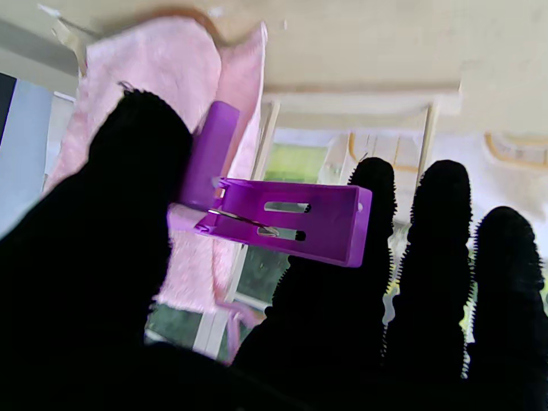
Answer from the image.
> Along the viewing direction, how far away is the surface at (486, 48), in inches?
10.5 in.
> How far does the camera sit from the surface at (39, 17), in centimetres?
43.8 cm.
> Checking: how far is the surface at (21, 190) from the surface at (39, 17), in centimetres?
86.4 cm.
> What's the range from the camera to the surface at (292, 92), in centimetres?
47.3 cm.
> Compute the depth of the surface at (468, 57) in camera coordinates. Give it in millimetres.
289 mm.
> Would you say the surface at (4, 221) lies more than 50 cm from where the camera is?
Yes.
